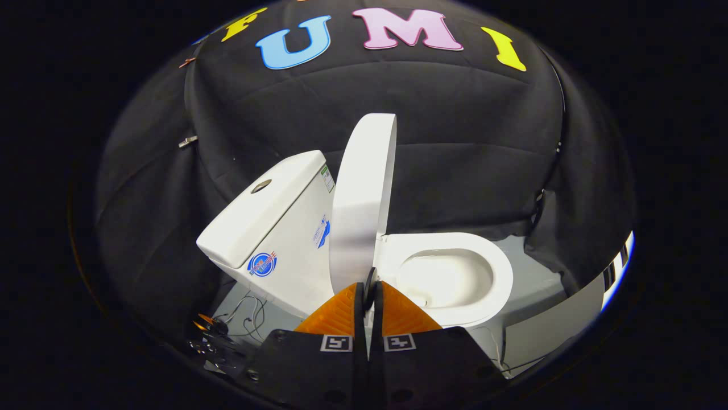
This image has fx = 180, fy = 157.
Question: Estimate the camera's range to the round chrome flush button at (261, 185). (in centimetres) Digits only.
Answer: 33.0

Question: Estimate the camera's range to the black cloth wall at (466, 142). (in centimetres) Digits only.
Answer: 66.2

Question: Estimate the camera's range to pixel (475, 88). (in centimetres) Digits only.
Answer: 48.2

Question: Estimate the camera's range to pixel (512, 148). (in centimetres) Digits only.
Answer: 62.1

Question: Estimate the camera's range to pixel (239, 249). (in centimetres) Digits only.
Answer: 19.5

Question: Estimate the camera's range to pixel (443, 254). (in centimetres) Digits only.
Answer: 54.9

